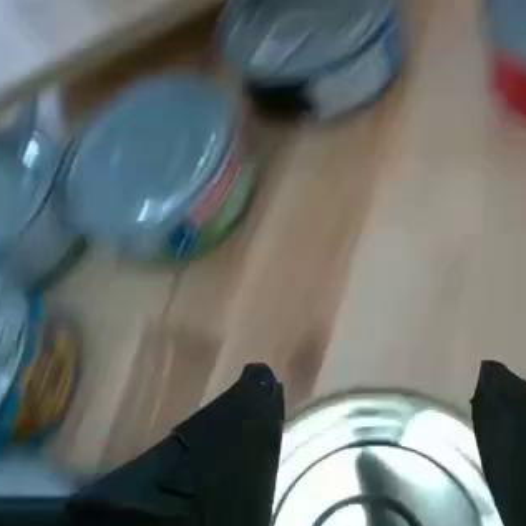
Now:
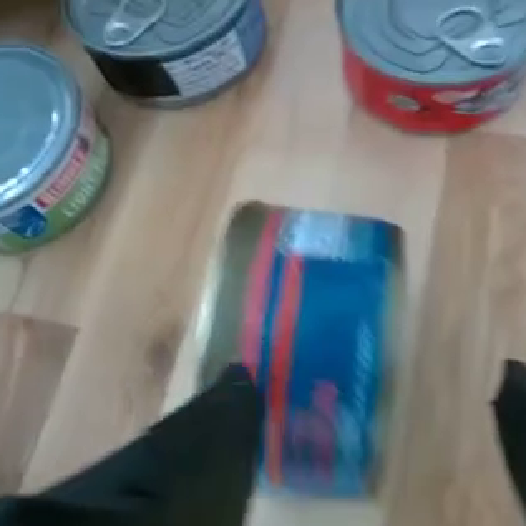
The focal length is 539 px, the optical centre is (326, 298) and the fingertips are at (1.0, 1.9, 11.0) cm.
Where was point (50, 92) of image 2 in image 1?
[204, 117]
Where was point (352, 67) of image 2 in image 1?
[501, 68]
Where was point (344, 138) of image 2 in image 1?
[492, 144]
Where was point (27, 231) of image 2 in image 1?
[178, 249]
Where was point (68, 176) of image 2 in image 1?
[218, 195]
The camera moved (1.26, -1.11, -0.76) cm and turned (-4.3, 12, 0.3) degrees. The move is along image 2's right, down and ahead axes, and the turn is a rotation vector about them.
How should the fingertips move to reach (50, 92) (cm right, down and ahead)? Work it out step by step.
Same point in image 1: (204, 117)
Lens distortion: small
Corrected for the turn = (204, 117) rotated by (4.3, -12, -0.3) degrees = (70, 56)
Disparity in y = 56 - 92 = -36 px
Pixels from centre = 56 - 298 = -242 px
Depth = (focal length × move down - pixels from centre × move ahead) / disparity = (539 × (-1.11) - (-242) × (-0.76)) / (-36) = (-598.29 - 183.92) / (-36) = -782.21 / (-36) = 21.7 cm
Right of the camera = (x - centre x) × depth / focal length = (50 - 326) × 21.7 / 539 = -11.1 cm
Down from the camera = (y - centre y) × depth / focal length = (92 - 298) × 21.7 / 539 = -8.3 cm
Offset = (right, down, depth) - fingertips = (-11.1, -8.3, 21.7) - (1.0, 1.9, 11.0) = (-12.1, -10.2, 10.7) cm
Between the fingers? no
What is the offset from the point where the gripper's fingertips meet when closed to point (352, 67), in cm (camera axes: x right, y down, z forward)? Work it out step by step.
Same point in image 1: (501, 68)
Lens distortion: small
Corrected for the turn = (501, 68) rotated by (4.3, -12, -0.3) degrees = (385, 29)
Disparity in y = 29 - 67 = -38 px
Pixels from centre = 29 - 298 = -269 px
Depth = (focal length × move down - pixels from centre × move ahead) / disparity = (539 × (-1.11) - (-269) × (-0.76)) / (-38) = (-598.29 - 204.44) / (-38) = -802.73 / (-38) = 21.1 cm
Right of the camera = (x - centre x) × depth / focal length = (352 - 326) × 21.1 / 539 = 1.0 cm
Down from the camera = (y - centre y) × depth / focal length = (67 - 298) × 21.1 / 539 = -9.0 cm
Offset = (right, down, depth) - fingertips = (1.0, -9.0, 21.1) - (1.0, 1.9, 11.0) = (0.0, -10.9, 10.1) cm
Between the fingers? no
